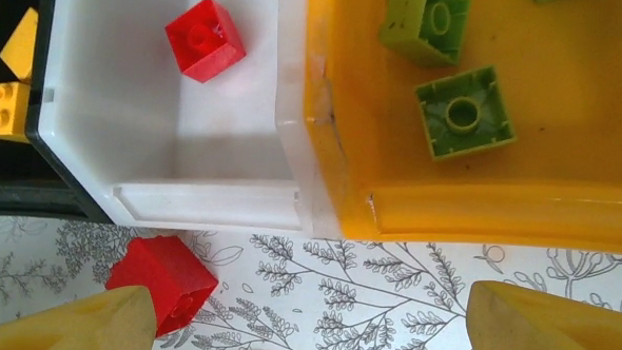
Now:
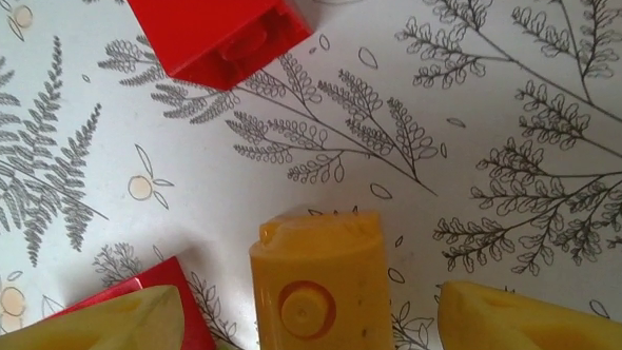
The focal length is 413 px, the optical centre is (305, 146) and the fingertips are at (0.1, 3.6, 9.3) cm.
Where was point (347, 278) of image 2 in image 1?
out of view
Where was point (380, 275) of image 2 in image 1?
out of view
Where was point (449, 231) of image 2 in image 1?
out of view
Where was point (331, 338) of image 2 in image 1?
out of view
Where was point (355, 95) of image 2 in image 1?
[247, 309]
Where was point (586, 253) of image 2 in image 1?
out of view
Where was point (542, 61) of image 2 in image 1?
[324, 267]
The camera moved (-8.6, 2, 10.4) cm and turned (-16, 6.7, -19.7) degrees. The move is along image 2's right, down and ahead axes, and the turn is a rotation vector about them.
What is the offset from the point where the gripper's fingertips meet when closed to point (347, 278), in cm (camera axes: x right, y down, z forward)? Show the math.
Same point in image 1: out of view, so can't triangulate
Depth ≈ 9.0 cm
Right of the camera = (x - centre x) · depth / focal length = (347 - 305) · 9.0 / 413 = 0.9 cm
Down from the camera = (y - centre y) · depth / focal length = (278 - 146) · 9.0 / 413 = 2.9 cm
From the fingertips = (right, down, depth) - fingertips = (0.9, 2.9, 9.0) - (0.1, 3.6, 9.3) = (0.8, -0.7, -0.3) cm
Is that point where the fingertips would close? yes
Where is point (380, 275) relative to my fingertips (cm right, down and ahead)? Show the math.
Same point in image 1: out of view, so can't triangulate
Depth ≈ 9.6 cm
Right of the camera = (x - centre x) · depth / focal length = (380 - 305) · 9.6 / 413 = 1.7 cm
Down from the camera = (y - centre y) · depth / focal length = (275 - 146) · 9.6 / 413 = 3.0 cm
From the fingertips = (right, down, depth) - fingertips = (1.7, 3.0, 9.6) - (0.1, 3.6, 9.3) = (1.6, -0.6, 0.3) cm
Is that point where the fingertips would close? yes
